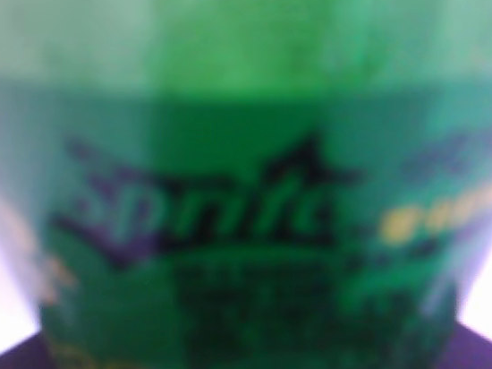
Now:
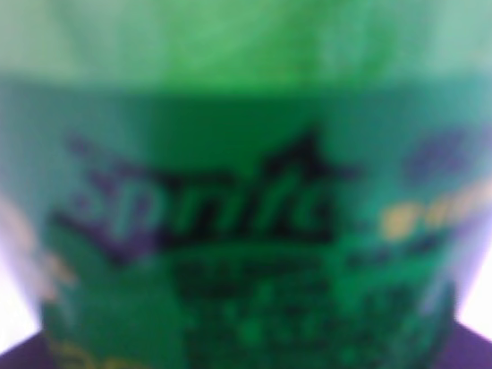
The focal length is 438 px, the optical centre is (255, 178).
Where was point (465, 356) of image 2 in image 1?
on the gripper
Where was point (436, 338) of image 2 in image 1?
on the gripper
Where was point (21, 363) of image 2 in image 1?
on the gripper
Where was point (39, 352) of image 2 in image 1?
on the gripper
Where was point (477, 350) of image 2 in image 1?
on the gripper
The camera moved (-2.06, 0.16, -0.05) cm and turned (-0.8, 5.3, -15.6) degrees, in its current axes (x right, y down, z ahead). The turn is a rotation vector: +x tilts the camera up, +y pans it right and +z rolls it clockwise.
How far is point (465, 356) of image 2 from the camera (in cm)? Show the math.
Same point in image 1: it moves with the camera, so can't triangulate
Depth by eye ≈ 6.7 cm
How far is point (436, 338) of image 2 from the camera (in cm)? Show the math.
Same point in image 1: it moves with the camera, so can't triangulate
Depth by eye ≈ 7.3 cm
